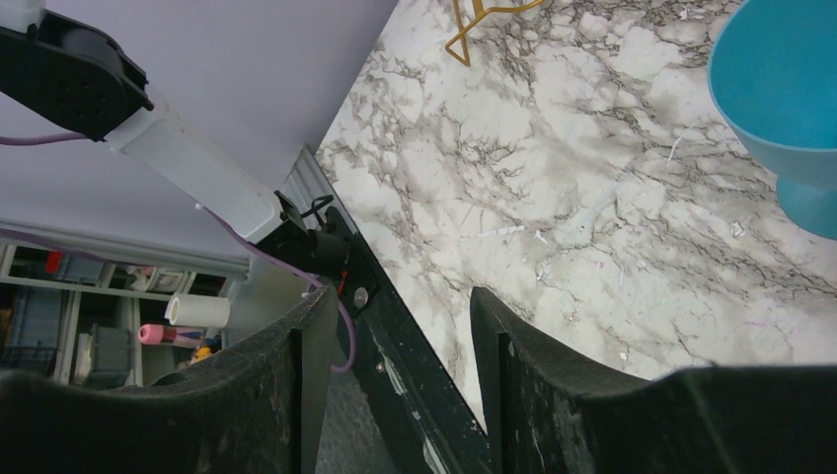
Is the blue cup on the left or right of the gripper as seen in the photo?
Answer: Right
how far ahead of the gripper tips is the blue cup along its axis
Report lengths in m. Roughly is fine.
Answer: 0.11 m
